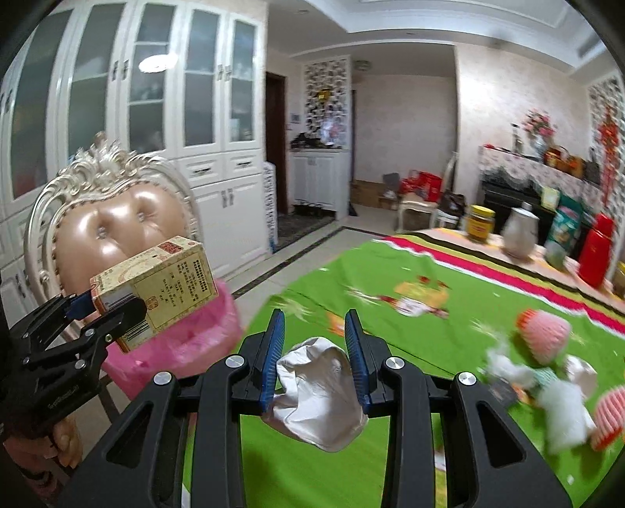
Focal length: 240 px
Determine whether the spot at pixel (319,203) is positioned farther from the camera than the spot at pixel (126,156).
(A) Yes
(B) No
Answer:
A
Work out whether the spot at pixel (422,216) or the spot at pixel (402,257) is the more distant one.
(A) the spot at pixel (422,216)
(B) the spot at pixel (402,257)
Answer:
A
Is the separation between the spot at pixel (216,182) and the camera under 100 inches?
(A) Yes
(B) No
Answer:
A
Work out how far the spot at pixel (416,245) is from the camera's viewpoint.
(A) 5.3 inches
(B) 14.5 inches
(C) 8.8 inches
(D) 23.9 inches
Answer:
D
What distance is the spot at pixel (377,330) from the camera at?
(A) 13.1 inches
(B) 3.0 inches
(C) 6.3 inches
(D) 27.1 inches
Answer:
A
Give an estimate of the distance between the spot at pixel (216,182) and the spot at pixel (319,203).
(A) 38.5 inches
(B) 19.0 inches
(C) 78.1 inches
Answer:
C
What is the direct line distance between the spot at pixel (422,216) and the spot at pixel (402,257)?
(A) 42.7 inches
(B) 65.0 inches
(C) 98.9 inches
Answer:
C
